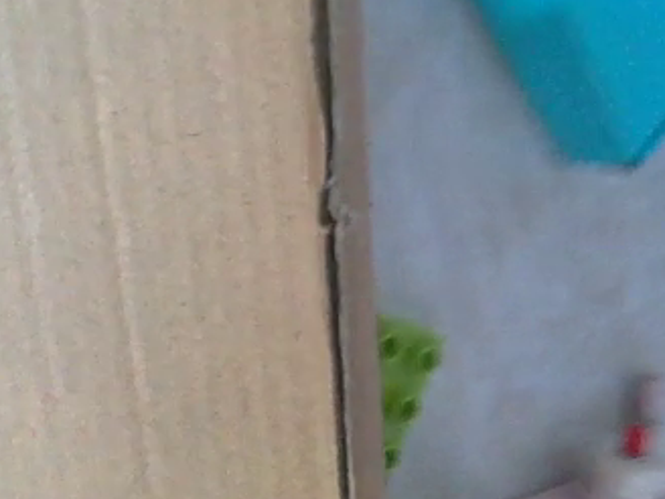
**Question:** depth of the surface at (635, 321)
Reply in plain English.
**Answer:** The surface at (635, 321) sits 0.314 m from the camera.

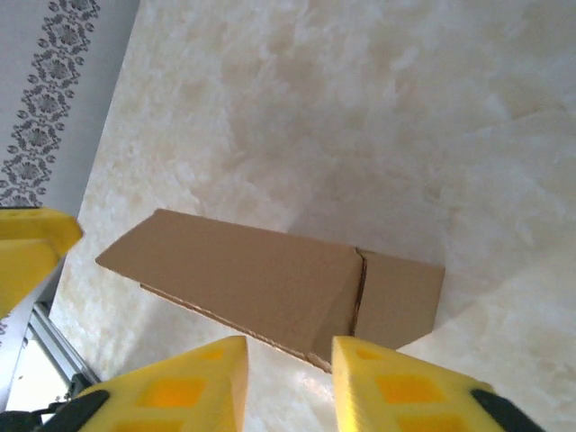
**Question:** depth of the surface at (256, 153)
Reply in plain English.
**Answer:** The surface at (256, 153) sits 0.395 m from the camera.

